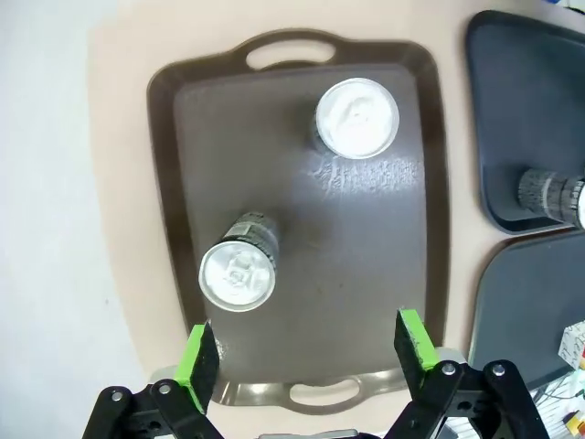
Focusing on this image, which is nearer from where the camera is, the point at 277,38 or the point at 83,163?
the point at 277,38

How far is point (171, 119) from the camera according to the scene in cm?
30.7

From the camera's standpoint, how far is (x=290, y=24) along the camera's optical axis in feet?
0.962

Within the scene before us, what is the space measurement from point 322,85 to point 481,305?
0.318m

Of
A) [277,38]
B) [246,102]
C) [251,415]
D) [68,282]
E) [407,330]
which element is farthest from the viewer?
[251,415]

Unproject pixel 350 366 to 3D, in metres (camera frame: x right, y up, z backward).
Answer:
(0.070, -0.172, -0.371)

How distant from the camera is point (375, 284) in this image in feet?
1.140

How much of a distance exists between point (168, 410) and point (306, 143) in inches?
10.82

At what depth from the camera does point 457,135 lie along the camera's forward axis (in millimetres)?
316

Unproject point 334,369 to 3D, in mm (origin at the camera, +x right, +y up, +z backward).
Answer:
(51, -177, -372)

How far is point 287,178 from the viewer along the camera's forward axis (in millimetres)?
323

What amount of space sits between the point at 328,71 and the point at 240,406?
0.395 m

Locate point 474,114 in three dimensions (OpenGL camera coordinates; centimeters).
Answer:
(19.8, 11.8, -30.9)

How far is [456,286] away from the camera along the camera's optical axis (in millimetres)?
352

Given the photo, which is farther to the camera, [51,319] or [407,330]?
[51,319]

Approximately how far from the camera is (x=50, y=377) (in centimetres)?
39.8

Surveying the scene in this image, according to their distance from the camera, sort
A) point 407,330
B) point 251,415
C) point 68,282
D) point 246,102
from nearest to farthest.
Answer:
1. point 407,330
2. point 246,102
3. point 68,282
4. point 251,415

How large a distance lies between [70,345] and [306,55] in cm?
48.2

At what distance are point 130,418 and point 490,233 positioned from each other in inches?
15.13

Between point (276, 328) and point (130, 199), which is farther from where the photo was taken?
point (276, 328)

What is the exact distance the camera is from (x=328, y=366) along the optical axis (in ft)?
1.218

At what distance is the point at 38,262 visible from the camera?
349mm
